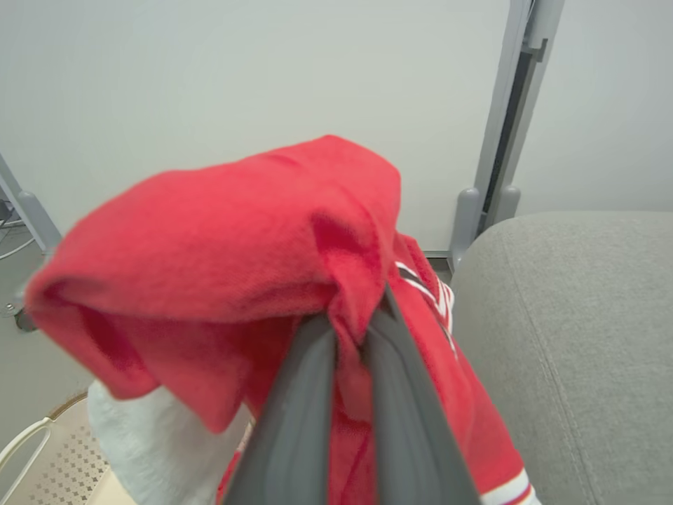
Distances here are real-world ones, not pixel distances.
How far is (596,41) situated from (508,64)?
13.6cm

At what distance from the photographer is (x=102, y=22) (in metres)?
0.540

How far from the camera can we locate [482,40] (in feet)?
1.659

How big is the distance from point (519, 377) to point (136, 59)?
70.8cm

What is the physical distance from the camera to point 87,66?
58.3 centimetres

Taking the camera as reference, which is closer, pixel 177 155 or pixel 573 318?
pixel 573 318

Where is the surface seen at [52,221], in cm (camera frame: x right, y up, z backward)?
(-66.1, 7.3, -81.0)

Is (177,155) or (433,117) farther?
(177,155)

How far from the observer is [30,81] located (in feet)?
1.990

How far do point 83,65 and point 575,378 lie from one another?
0.811 m

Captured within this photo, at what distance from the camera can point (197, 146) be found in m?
0.660

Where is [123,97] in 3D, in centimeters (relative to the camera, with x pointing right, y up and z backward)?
(-37.9, 27.6, -61.3)

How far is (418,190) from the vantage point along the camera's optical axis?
0.678 meters

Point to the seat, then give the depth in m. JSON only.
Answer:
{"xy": [645, 337], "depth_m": 0.240}

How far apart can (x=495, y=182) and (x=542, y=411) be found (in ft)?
1.723

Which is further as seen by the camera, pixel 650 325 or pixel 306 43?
pixel 306 43

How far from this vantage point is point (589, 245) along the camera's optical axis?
33.4cm

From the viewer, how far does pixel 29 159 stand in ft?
2.323
